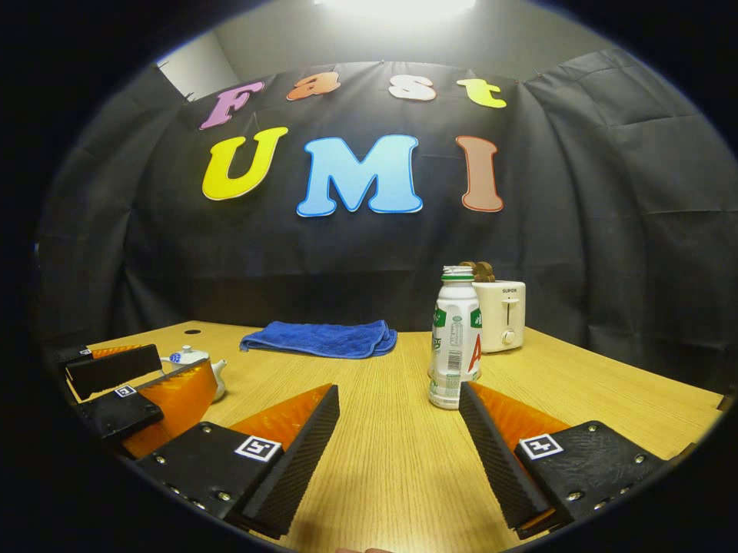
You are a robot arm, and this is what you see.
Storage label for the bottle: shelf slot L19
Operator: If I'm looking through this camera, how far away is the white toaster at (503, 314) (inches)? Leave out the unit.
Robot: 16.8
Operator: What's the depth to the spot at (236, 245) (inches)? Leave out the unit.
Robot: 26.3
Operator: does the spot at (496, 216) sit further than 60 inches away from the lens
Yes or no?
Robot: No
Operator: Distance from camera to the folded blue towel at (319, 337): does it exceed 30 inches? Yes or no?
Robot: No
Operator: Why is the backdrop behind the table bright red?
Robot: It's actually black.
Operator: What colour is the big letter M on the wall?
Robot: Light blue.
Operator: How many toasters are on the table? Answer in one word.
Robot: One
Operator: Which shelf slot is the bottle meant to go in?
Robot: The bottle is meant to go in shelf slot L19.
